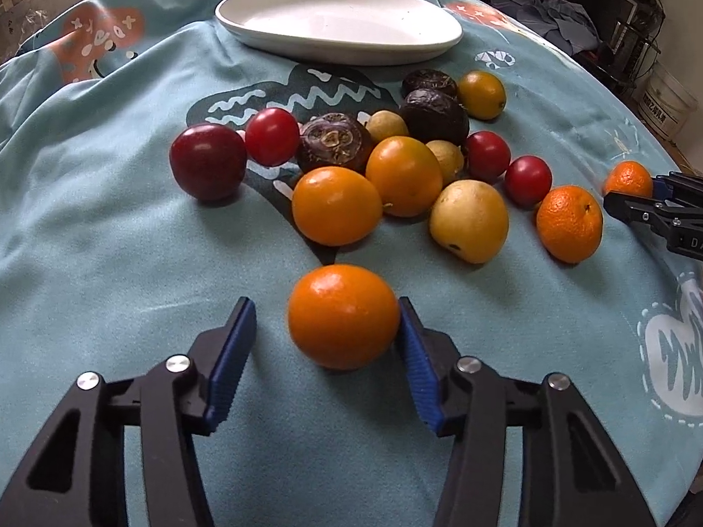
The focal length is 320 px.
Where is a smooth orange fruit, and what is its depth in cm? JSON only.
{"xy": [343, 315], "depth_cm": 9.1}
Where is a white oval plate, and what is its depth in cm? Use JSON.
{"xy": [338, 22], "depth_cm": 30.3}
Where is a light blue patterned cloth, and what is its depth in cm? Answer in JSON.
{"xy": [63, 255], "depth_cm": 12.8}
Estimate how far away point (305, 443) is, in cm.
9.5
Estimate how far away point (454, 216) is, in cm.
12.8
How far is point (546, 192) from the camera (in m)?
0.154
